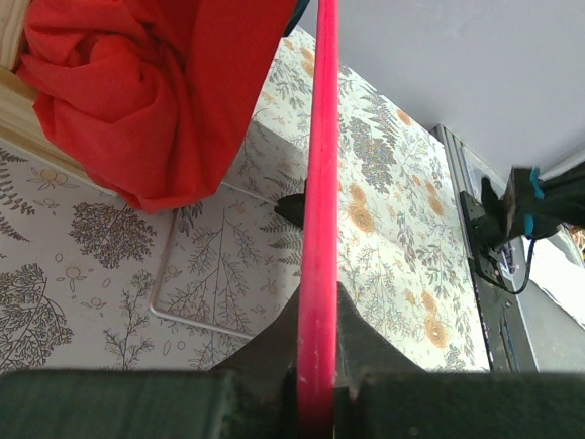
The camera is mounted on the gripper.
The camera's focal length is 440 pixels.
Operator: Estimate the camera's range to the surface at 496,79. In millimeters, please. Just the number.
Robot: 863
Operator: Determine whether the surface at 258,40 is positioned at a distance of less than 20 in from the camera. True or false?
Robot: true
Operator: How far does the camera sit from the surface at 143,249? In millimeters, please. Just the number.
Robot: 355
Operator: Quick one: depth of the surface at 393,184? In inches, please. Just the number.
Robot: 26.4
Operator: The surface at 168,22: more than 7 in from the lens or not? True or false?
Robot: true
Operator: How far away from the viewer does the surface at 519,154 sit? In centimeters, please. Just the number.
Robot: 99.1
